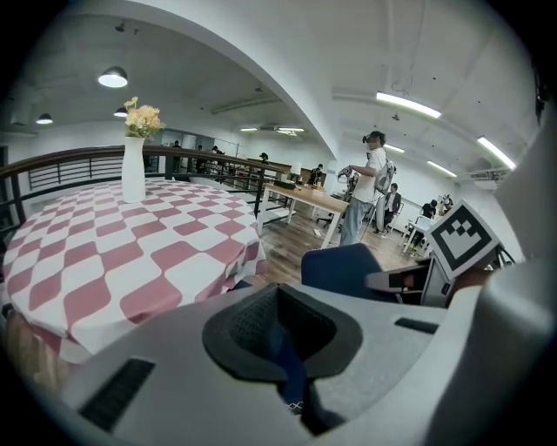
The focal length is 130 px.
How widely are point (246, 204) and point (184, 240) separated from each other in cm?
39.6

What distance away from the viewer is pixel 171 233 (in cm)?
27.3

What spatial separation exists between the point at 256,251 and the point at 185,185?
0.65 m

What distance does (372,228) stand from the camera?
409.4 centimetres

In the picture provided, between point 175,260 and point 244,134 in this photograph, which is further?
point 244,134

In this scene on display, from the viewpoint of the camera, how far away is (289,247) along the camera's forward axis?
5.983 ft

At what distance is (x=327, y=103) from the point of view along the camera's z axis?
107.02 inches

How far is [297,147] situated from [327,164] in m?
1.60

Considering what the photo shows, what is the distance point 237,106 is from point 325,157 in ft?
13.89

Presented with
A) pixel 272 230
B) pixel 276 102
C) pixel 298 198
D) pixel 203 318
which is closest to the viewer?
pixel 203 318

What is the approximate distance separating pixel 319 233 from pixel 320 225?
61.1 cm

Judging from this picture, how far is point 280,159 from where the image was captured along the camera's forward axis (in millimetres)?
6102

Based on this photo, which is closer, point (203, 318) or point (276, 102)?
point (203, 318)

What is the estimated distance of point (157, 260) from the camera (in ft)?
0.62

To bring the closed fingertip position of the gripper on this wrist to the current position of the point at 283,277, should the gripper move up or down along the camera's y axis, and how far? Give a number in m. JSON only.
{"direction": "down", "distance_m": 0.506}

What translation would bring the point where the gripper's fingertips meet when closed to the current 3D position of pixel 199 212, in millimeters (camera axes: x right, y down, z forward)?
(-272, -82, 303)

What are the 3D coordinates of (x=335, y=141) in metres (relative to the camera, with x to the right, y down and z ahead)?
(2.174, -2.986, 4.263)

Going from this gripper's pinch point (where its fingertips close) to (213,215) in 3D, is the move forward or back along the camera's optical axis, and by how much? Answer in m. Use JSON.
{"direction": "forward", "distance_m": 0.314}

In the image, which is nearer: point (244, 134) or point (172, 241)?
point (172, 241)

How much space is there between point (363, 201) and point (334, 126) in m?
3.88

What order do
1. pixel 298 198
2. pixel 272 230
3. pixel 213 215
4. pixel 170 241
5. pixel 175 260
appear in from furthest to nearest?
pixel 272 230 > pixel 298 198 > pixel 213 215 > pixel 170 241 > pixel 175 260

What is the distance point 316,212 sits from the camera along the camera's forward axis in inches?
148.24

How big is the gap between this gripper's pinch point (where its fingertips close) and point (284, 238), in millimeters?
1955

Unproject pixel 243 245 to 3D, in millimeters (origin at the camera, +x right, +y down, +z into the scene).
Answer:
(-83, 58, 315)

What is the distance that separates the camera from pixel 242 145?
6.03 meters

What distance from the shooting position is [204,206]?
0.48 metres

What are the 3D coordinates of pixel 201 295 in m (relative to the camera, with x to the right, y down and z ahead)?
(-0.118, 0.116, 0.174)
